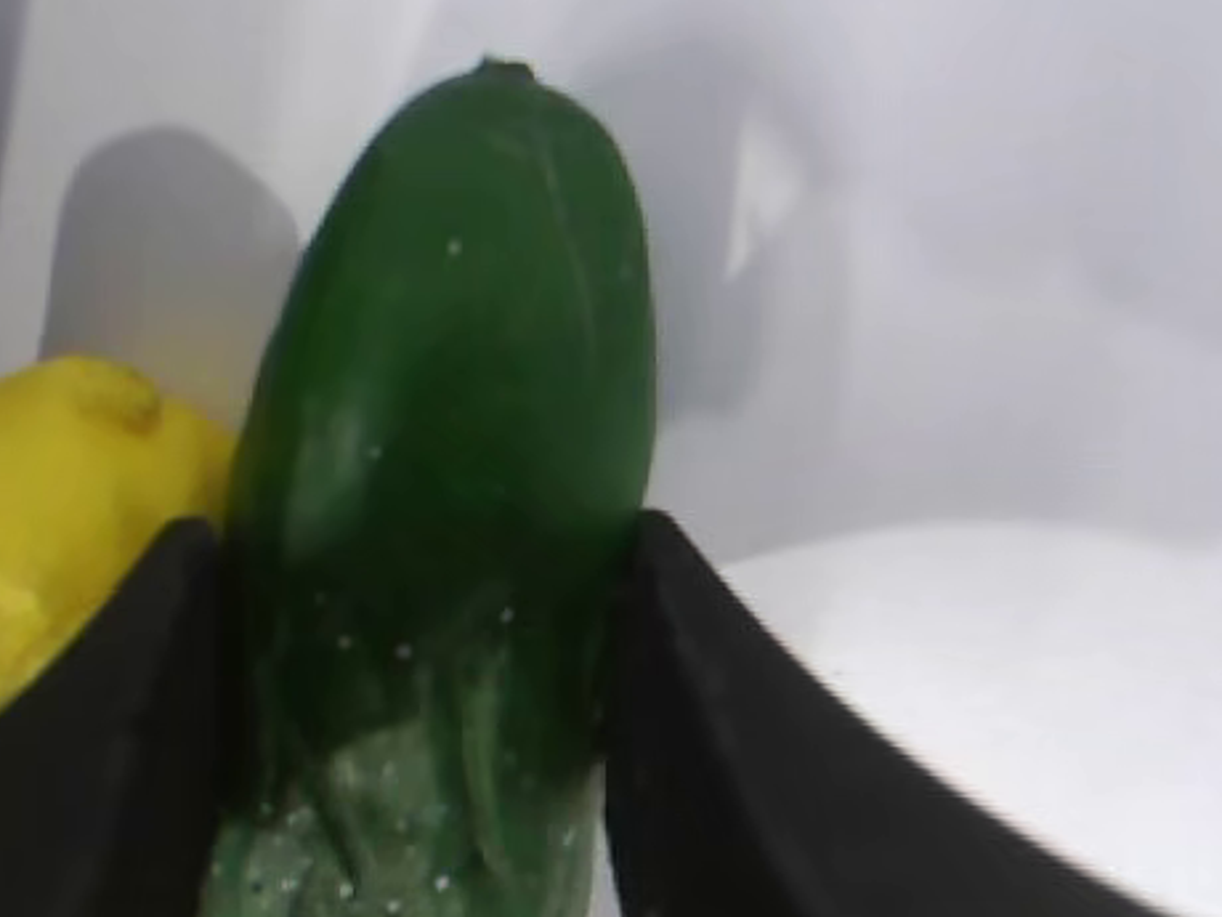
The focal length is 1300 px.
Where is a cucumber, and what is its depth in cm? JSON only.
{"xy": [447, 511], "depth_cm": 10.3}
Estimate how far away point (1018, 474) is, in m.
0.13
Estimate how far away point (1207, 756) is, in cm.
12.6
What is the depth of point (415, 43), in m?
0.14
